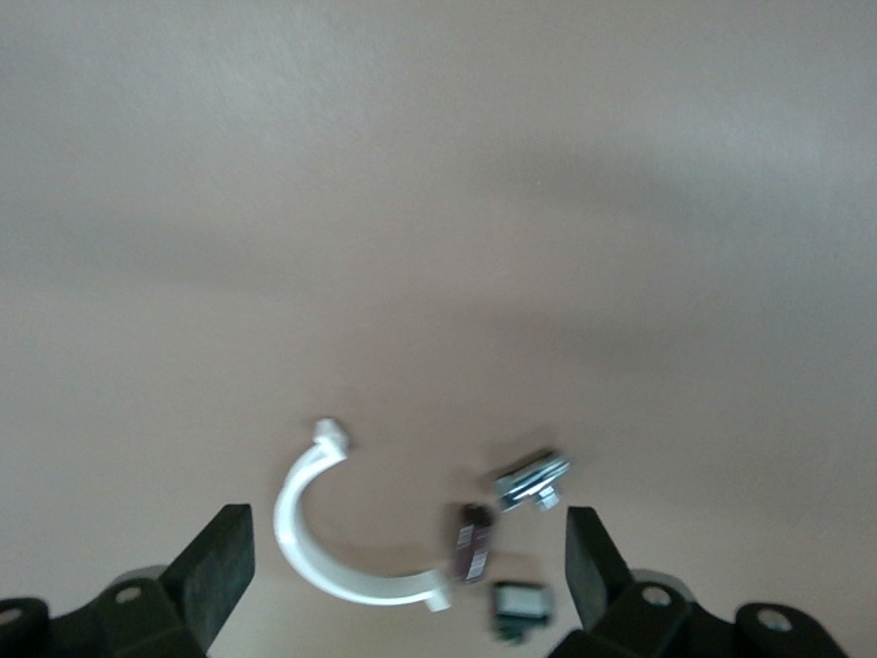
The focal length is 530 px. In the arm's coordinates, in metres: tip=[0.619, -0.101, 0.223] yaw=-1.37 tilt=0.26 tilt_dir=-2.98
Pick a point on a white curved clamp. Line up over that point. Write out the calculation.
White curved clamp: at (354, 586)
Spot straight below the gripper: (430, 313)
Offset right in the image ≈ -0.073 m
Offset up in the image ≈ -0.245 m
Image right, in the arm's axes = (cos(yaw), sin(yaw)) = (cos(-1.37), sin(-1.37)) = (0.199, -0.980)
Image up, in the arm's axes = (-sin(yaw), cos(yaw)) = (0.980, 0.199)
Move = offset right * image right + offset up * image up = -0.073 * (0.199, -0.980) + (-0.245) * (0.980, 0.199) = (-0.255, 0.023) m
Target = tip + move = (0.619, -0.101) + (-0.255, 0.023) = (0.364, -0.078) m
Distance to move = sqrt((-0.255)^2 + 0.023^2) = 0.256 m
Lined up before moving (within 0.02 m)? 0.256 >= 0.02, so no
